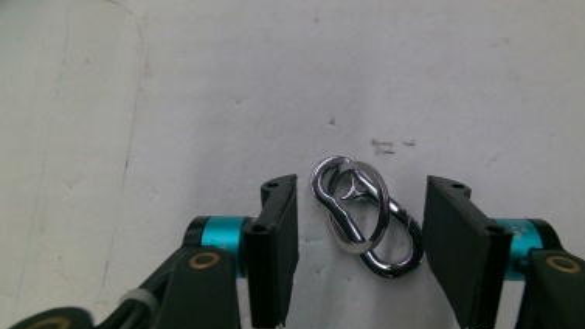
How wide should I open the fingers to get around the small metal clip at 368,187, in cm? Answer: 2.3 cm
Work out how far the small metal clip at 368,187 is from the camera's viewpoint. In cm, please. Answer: 11.9 cm
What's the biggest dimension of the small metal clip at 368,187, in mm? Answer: 49 mm
